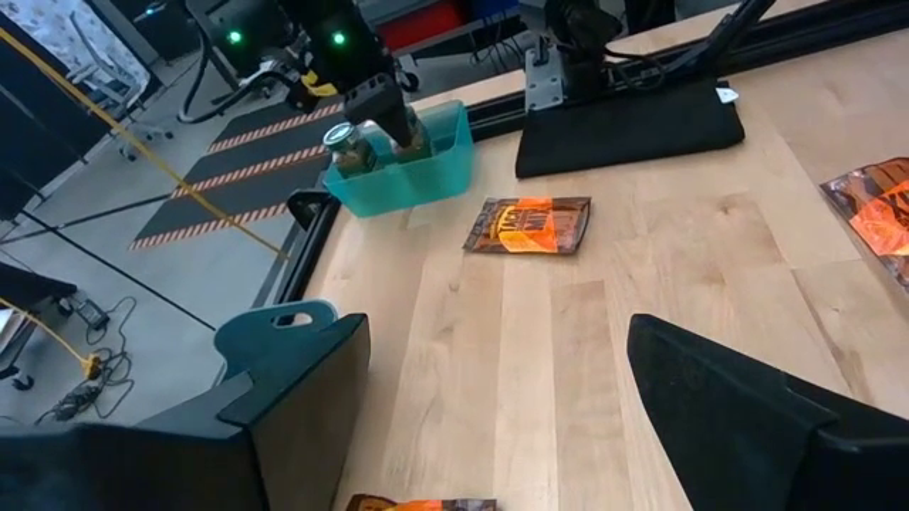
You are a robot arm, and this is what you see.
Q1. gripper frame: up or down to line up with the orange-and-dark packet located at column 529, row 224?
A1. The gripper should go down.

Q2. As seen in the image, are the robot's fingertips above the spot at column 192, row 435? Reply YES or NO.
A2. YES.

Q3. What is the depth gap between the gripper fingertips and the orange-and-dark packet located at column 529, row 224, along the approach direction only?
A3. It's 0.366 m.

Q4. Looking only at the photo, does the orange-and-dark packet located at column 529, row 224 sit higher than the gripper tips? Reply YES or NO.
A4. YES.

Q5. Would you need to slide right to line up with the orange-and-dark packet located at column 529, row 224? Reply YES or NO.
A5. YES

